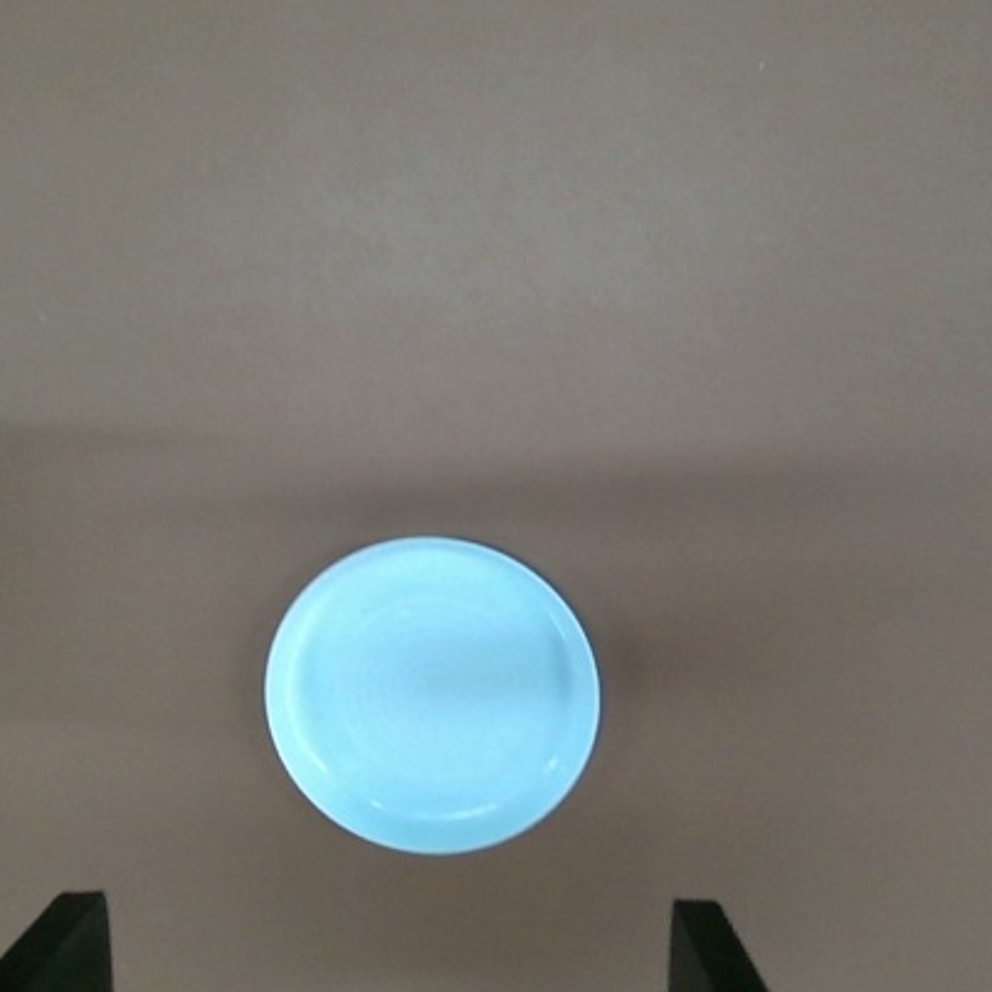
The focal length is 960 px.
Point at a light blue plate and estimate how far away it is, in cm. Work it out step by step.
Position in the image: (433, 677)
Edges: (267, 695), (598, 695)
Span in pixels = 598 - 267 = 331 px
True span ≈ 18.3 cm
Depth = focal length × true span / span in pixels = 960 × 18.3 / 331 = 53.1 cm
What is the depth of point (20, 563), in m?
0.540
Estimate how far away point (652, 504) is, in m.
0.514
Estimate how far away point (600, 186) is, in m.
0.479
